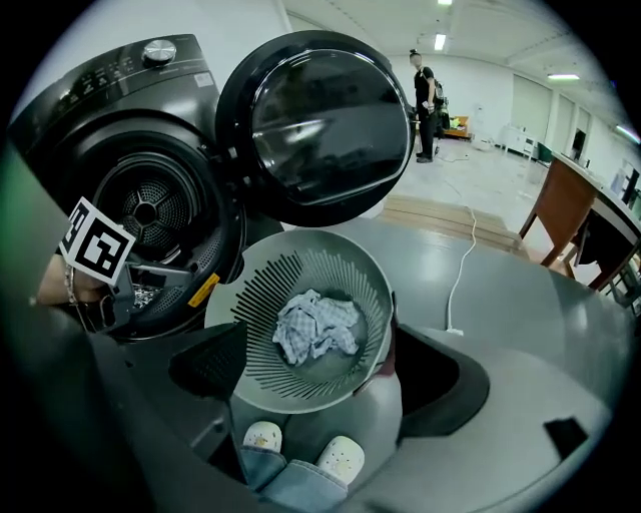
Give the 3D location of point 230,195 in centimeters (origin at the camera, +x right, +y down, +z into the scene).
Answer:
(-21.3, -13.7, 31.5)

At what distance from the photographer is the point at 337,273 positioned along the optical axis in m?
0.41

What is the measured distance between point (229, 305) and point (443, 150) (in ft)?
13.32

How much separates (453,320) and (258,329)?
58.6 cm

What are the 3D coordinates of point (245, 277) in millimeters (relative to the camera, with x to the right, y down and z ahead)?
(-193, 60, 364)

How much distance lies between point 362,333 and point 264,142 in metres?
0.52

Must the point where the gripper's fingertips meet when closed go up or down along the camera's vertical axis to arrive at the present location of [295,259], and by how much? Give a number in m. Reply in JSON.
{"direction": "up", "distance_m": 0.038}

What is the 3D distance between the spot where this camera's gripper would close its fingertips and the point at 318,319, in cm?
35.0

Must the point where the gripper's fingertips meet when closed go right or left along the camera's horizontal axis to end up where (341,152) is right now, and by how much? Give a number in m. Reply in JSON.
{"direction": "right", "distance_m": 0.049}

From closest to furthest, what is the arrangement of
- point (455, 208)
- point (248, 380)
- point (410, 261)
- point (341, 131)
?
point (248, 380)
point (341, 131)
point (410, 261)
point (455, 208)

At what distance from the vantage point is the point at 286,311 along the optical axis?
1.495 ft

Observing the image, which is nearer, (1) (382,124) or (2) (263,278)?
(1) (382,124)

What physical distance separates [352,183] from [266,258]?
275 mm

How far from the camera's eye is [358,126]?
252 mm

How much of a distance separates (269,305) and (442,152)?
12.354ft

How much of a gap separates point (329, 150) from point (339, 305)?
1.432 ft

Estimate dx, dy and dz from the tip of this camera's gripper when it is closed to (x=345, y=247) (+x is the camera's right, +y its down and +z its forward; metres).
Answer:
(0.057, -0.065, 0.199)

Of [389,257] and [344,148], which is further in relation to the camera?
[389,257]

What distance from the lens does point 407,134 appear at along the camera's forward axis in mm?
264

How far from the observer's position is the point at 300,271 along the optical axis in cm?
44.8

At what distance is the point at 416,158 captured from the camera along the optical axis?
2.05 m

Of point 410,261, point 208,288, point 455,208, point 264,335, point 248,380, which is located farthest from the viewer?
point 455,208

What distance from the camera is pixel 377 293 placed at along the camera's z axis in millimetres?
259

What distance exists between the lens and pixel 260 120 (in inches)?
7.81

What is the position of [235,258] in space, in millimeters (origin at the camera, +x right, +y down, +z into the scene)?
(-227, 12, 373)

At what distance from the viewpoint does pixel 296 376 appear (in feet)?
1.14
